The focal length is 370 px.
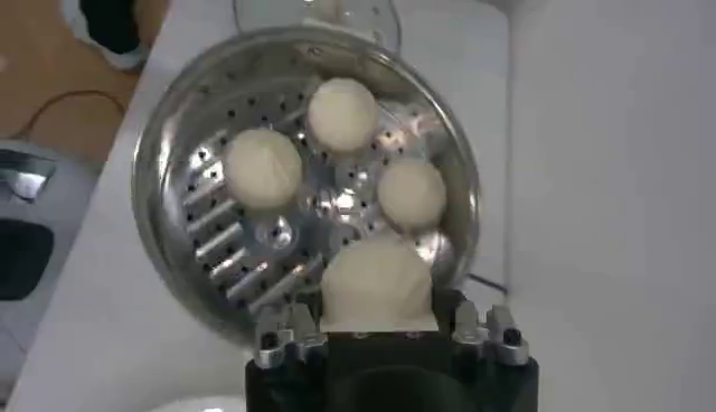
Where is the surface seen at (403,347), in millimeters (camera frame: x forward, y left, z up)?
(123, -14, -46)

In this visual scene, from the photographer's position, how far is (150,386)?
41.1 cm

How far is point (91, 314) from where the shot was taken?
417 mm

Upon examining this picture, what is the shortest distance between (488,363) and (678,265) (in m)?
0.341

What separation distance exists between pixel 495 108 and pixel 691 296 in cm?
43.9

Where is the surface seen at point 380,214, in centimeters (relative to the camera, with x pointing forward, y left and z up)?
(38.3, -2.1, -0.3)

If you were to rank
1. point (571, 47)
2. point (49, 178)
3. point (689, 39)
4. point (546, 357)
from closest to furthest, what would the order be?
point (689, 39) → point (546, 357) → point (571, 47) → point (49, 178)

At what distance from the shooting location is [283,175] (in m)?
0.330

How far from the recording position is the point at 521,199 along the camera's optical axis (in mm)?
593

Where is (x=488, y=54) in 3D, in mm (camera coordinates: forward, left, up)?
(708, -249, 306)

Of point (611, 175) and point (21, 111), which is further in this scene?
point (21, 111)

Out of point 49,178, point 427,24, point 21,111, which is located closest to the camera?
point 427,24

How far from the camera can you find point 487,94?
676 mm

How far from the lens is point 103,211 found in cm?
45.2

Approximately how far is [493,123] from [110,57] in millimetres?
1220

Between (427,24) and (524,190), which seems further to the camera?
(427,24)

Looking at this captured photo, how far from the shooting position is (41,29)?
1.192 metres

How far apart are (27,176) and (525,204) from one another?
1.141m

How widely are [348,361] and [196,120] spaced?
31.1cm

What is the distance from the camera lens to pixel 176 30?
555 millimetres

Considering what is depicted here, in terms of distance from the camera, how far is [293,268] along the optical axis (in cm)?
34.6

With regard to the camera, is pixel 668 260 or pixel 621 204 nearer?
pixel 668 260

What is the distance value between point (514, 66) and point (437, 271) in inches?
21.85
